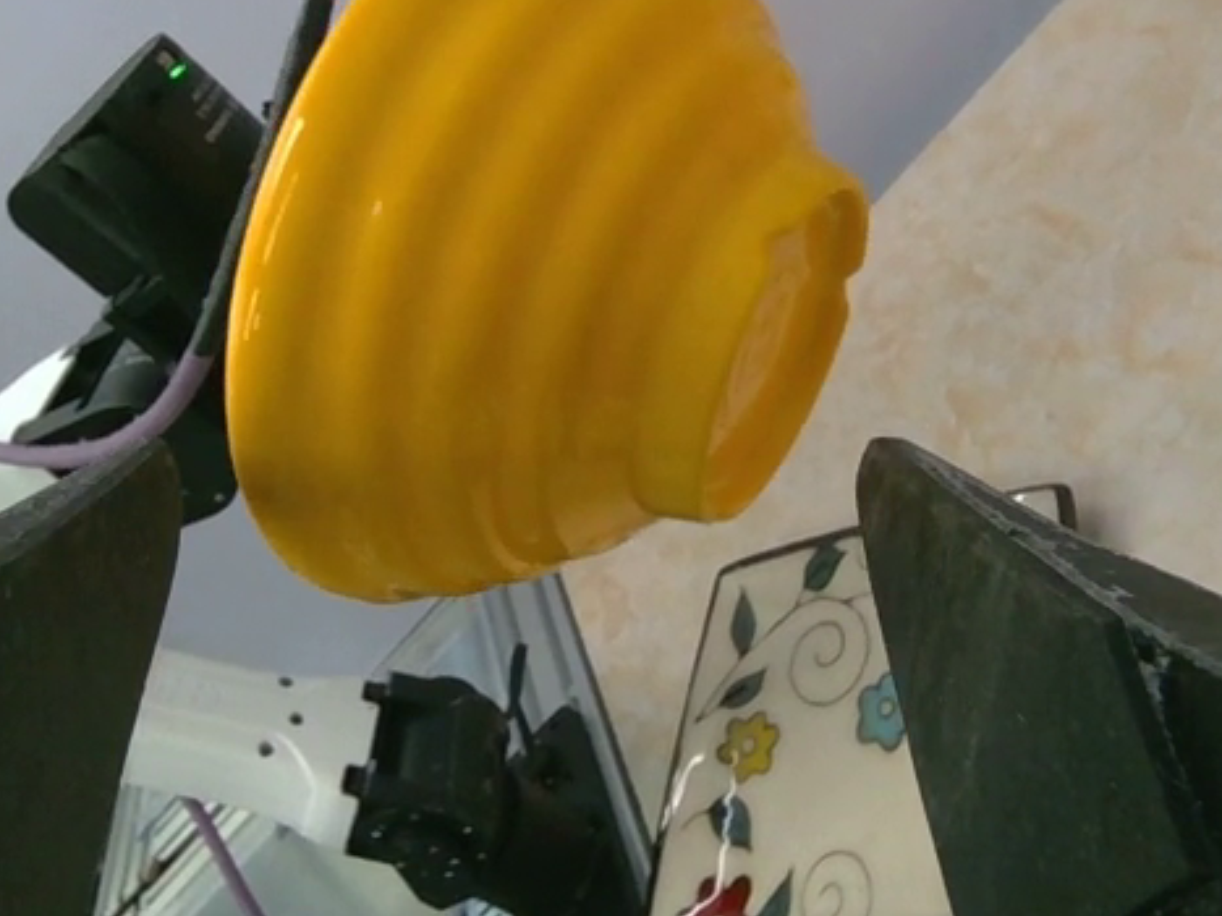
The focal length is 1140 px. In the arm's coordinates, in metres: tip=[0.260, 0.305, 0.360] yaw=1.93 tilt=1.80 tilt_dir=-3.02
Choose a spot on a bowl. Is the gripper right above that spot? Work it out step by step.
Bowl: at (514, 221)
Where the gripper would land: (520, 462)
Offset right in the image ≈ 0.024 m
Offset up in the image ≈ 0.003 m
Image right, in the arm's axes = (cos(yaw), sin(yaw)) = (cos(1.93), sin(1.93)) = (-0.352, 0.936)
Image up, in the arm's axes = (-sin(yaw), cos(yaw)) = (-0.936, -0.352)
Move = offset right * image right + offset up * image up = 0.024 * (-0.352, 0.936) + 0.003 * (-0.936, -0.352) = (-0.011, 0.021) m
Target = tip + move = (0.260, 0.305) + (-0.011, 0.021) = (0.249, 0.326) m
Distance to move = sqrt((-0.011)^2 + 0.021^2) = 0.024 m
Lined up (within 0.02 m)? 0.024 >= 0.02, so no
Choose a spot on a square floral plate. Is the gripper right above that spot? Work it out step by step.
Square floral plate: at (815, 718)
Where the gripper would land: (520, 462)
Offset right in the image ≈ -0.149 m (as if seen from straight overhead; perspective puts the point's pixel right of the landing spot)
Offset up in the image ≈ 0.235 m (as if seen from straight overhead; perspective puts the point's pixel below the landing spot)
Image right, in the arm's axes = (cos(yaw), sin(yaw)) = (cos(1.93), sin(1.93)) = (-0.352, 0.936)
Image up, in the arm's axes = (-sin(yaw), cos(yaw)) = (-0.936, -0.352)
Move = offset right * image right + offset up * image up = -0.149 * (-0.352, 0.936) + 0.235 * (-0.936, -0.352) = (-0.168, -0.222) m
Target = tip + move = (0.260, 0.305) + (-0.168, -0.222) = (0.092, 0.083) m
Distance to move = sqrt((-0.168)^2 + (-0.222)^2) = 0.278 m
Lined up (within 0.02 m)? 0.278 >= 0.02, so no
